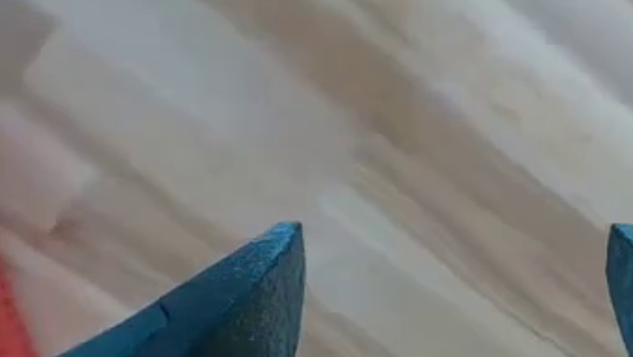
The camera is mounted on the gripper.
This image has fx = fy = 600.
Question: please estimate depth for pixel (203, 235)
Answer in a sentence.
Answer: That's 11.5 inches.

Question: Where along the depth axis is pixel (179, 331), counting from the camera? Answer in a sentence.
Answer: Pixel (179, 331) sits about 2.8 inches away.

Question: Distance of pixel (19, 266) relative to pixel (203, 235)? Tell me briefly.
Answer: approx 3.1 inches

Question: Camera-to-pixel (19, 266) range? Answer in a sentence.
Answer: I'd estimate 11.4 inches.

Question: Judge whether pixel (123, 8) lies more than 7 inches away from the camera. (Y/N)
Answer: Y.

